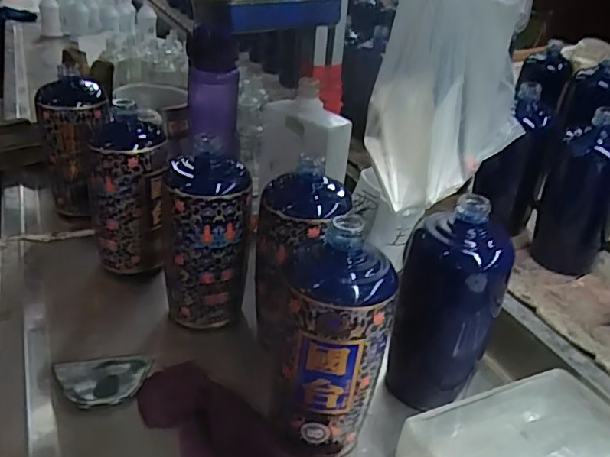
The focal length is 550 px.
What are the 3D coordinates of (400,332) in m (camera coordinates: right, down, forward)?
(0.085, 0.092, 0.488)

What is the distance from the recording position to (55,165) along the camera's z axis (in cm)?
69.1

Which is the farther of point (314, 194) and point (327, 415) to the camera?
point (314, 194)

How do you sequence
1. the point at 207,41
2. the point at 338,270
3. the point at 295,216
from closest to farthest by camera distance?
the point at 338,270, the point at 295,216, the point at 207,41

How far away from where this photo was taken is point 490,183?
0.70 metres

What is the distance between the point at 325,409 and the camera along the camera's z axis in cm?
39.5

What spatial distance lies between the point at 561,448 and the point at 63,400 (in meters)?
0.39

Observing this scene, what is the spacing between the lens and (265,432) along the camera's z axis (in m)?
0.42

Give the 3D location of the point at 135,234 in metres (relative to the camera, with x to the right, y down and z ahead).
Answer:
(-0.183, 0.006, 0.592)

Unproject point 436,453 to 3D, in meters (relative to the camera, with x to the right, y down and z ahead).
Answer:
(0.095, 0.163, 0.398)

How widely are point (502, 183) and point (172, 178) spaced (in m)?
0.42

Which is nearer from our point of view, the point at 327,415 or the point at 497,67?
the point at 327,415

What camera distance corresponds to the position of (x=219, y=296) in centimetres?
53.3

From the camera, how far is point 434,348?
1.561 feet

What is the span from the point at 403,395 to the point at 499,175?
33.1cm

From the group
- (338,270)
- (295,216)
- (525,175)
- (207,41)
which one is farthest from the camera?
(207,41)

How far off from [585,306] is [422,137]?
303 mm

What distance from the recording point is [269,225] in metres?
0.48

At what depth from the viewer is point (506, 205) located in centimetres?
71.1

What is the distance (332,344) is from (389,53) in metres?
0.26

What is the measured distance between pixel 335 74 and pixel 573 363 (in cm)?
42.7

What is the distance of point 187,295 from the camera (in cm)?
53.2
